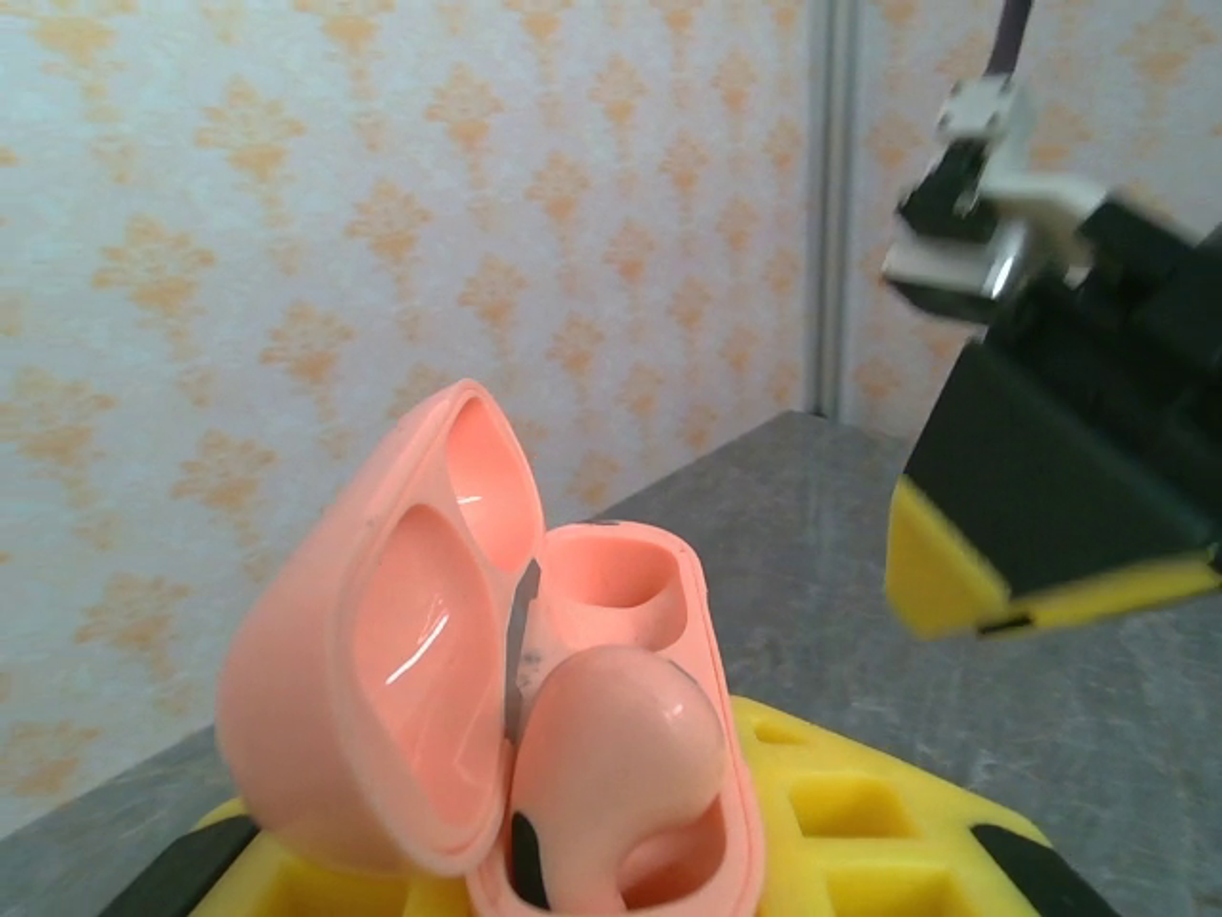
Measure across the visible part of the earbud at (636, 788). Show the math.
Real span ~ 1.6 cm
Opposite edges: (515, 761), (709, 805)
Span in pixels = sqrt((709 - 515)**2 + (805 - 761)**2) = 199 px
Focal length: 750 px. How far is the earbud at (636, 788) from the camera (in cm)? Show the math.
Distance from the camera = focal length * real span / span in pixels = 750 * 1.6 / 199 = 6.0 cm
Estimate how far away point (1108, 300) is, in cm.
15.5
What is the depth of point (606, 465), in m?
0.684
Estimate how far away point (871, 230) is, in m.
0.775
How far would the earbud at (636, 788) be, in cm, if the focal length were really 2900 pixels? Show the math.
Distance from the camera = focal length * real span / span in pixels = 2900 * 1.6 / 199 = 23.3 cm
